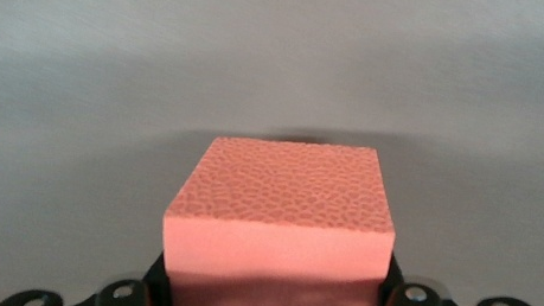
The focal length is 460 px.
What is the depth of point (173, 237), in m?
0.120
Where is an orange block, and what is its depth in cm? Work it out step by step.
Pixel: (279, 230)
Endpoints: (165, 253), (390, 253)
Span in the image = 390 − 165 = 225 px
Real span ≈ 5.9 cm
Distance from the camera = focal length × real span / span in the image = 460 × 5.9 / 225 = 12.1 cm
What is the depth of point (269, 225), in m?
0.117
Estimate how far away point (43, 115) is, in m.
0.213
